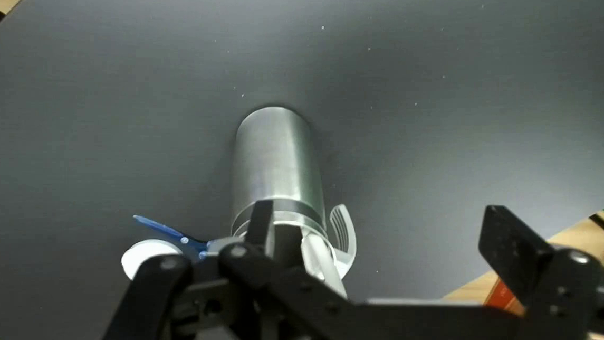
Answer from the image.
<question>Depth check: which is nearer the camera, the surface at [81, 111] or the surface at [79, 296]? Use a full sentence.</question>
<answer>For the surface at [81, 111] versus the surface at [79, 296], closer to the camera is the surface at [81, 111].</answer>
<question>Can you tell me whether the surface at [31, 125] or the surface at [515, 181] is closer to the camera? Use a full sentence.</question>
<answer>Measured from the camera, the closer of the surface at [31, 125] and the surface at [515, 181] is the surface at [31, 125].</answer>
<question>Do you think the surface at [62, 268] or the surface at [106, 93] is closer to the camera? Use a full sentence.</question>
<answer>Of the surface at [106, 93] and the surface at [62, 268], the one nearer the lens is the surface at [106, 93].</answer>
